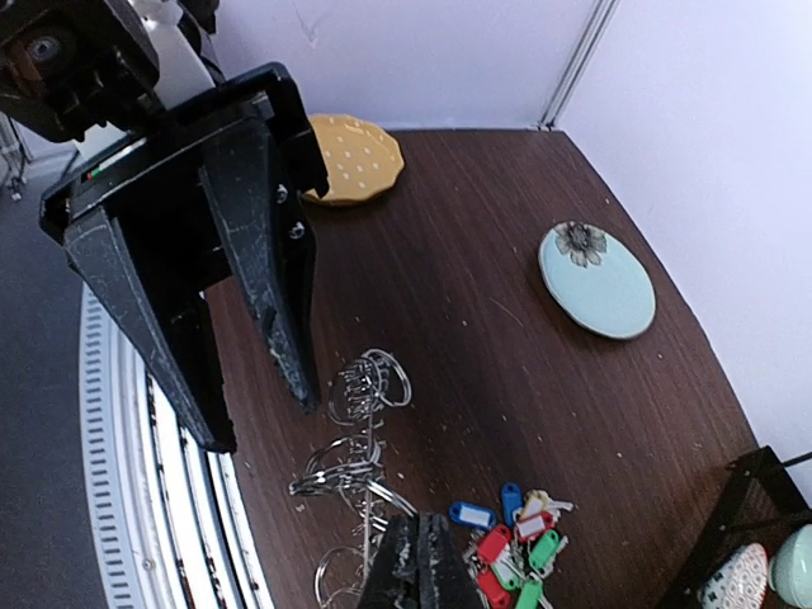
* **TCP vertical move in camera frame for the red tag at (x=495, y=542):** down
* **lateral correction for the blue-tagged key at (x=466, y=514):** right
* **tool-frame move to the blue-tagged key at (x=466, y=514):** right by 5.2 cm, down by 25.6 cm, forward by 20.8 cm
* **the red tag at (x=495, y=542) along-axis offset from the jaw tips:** 18.2 cm
